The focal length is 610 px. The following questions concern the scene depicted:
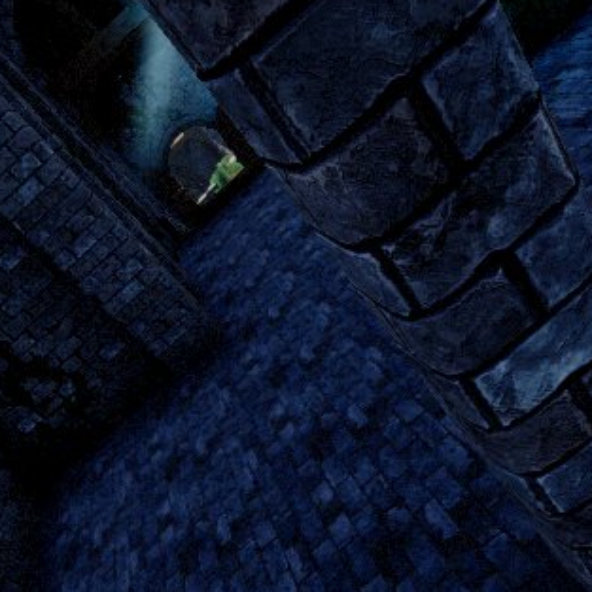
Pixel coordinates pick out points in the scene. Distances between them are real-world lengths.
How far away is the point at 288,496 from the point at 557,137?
396cm

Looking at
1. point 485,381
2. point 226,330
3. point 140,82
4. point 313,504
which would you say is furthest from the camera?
point 140,82

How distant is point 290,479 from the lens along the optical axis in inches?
192

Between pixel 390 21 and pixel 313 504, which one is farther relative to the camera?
pixel 313 504

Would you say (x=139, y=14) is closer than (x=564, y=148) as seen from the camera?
No

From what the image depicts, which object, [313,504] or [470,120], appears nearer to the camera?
[470,120]

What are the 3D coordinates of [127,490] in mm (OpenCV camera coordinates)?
(-1897, 2224, 6615)

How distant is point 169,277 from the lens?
8.02m

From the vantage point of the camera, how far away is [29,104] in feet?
31.0

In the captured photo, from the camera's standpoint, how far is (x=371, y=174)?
1.21m

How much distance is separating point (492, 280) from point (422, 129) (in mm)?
356

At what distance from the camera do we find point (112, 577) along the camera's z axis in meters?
5.44

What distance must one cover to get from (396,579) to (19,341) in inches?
236

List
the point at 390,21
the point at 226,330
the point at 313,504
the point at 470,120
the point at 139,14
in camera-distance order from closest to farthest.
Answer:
the point at 390,21 < the point at 470,120 < the point at 313,504 < the point at 226,330 < the point at 139,14

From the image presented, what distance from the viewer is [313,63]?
3.72 feet

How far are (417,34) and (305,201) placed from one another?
1.27 feet

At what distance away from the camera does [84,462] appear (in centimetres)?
807

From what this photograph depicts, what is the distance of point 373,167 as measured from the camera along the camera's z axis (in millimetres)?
1209

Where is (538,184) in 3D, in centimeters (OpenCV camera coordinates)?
(51, -22, 131)

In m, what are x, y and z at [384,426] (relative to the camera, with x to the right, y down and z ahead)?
(0.70, 1.05, 4.63)

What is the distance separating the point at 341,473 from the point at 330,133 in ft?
12.3

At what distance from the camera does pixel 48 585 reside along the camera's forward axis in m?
6.12

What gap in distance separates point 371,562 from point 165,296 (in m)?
4.92
